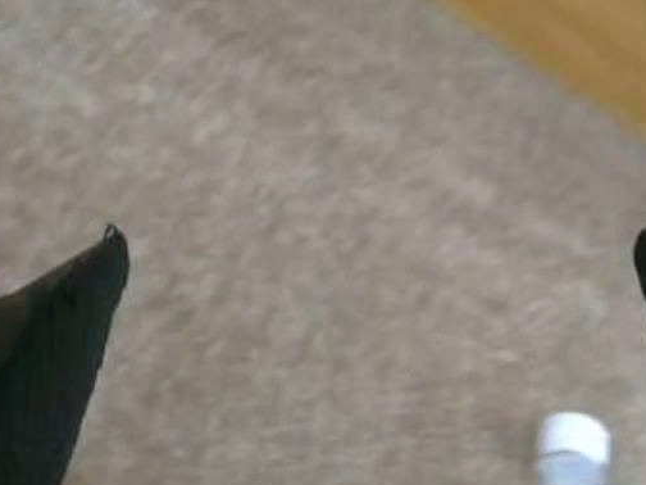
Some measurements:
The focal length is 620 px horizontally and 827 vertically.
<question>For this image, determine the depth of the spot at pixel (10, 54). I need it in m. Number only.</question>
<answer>0.297</answer>
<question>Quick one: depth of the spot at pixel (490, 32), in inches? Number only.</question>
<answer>18.0</answer>
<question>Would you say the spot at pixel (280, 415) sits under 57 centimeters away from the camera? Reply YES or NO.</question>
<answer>YES</answer>
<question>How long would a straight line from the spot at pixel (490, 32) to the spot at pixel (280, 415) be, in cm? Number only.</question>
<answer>28.5</answer>
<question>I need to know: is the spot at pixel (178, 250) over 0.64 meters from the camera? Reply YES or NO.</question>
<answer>NO</answer>
